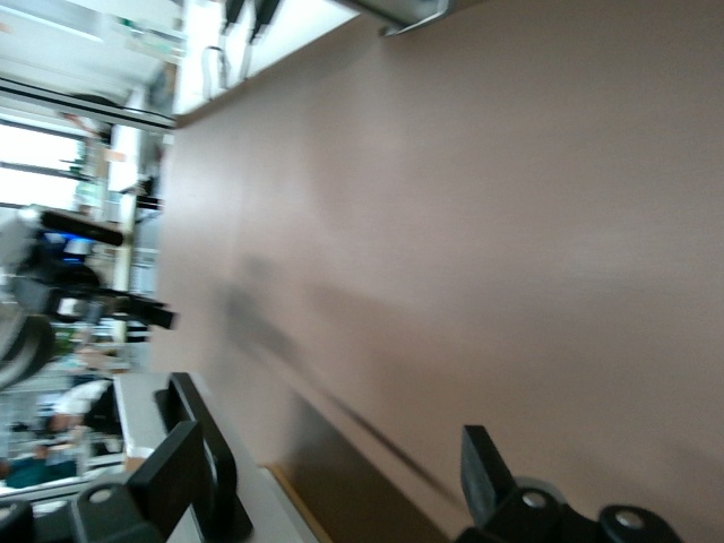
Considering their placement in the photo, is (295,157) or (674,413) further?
(295,157)

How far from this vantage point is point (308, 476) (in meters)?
0.477

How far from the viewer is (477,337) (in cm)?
29.2

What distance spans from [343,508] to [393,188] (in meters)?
0.303

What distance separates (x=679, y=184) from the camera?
0.654 ft

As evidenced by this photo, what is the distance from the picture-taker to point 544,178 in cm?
25.7

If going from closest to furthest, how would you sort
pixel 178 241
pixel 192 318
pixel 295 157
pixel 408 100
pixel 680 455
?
1. pixel 680 455
2. pixel 408 100
3. pixel 295 157
4. pixel 192 318
5. pixel 178 241

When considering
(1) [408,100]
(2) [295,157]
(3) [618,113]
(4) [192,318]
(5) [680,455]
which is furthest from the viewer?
(4) [192,318]

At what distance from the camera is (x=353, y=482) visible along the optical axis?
0.403 meters

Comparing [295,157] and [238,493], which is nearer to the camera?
[238,493]

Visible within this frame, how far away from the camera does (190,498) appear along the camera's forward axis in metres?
0.139

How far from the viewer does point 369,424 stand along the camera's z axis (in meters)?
0.388

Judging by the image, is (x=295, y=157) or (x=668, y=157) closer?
(x=668, y=157)

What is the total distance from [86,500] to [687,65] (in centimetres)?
27.8

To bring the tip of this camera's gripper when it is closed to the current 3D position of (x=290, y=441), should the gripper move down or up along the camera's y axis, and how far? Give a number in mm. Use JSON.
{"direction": "down", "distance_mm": 141}

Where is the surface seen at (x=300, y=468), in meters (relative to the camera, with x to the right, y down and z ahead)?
(-0.073, 0.221, 0.493)

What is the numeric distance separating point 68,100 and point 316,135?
101.8 centimetres

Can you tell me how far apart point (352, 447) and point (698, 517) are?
276 millimetres

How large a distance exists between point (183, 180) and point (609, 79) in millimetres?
1076

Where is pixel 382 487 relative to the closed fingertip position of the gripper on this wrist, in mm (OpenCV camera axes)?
(26, 120, 203)

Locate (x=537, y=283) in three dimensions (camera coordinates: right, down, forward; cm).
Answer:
(10.2, 0.6, 25.7)

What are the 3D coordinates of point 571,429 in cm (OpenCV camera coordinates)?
(11.2, 8.4, 23.5)

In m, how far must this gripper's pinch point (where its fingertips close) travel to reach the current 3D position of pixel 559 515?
0.085

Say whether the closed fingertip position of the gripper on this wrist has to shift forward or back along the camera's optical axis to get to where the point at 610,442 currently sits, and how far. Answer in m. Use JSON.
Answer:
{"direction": "forward", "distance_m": 0.054}

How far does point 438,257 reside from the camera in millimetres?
328

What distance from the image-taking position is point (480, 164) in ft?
0.982

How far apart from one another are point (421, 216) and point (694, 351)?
0.202 meters
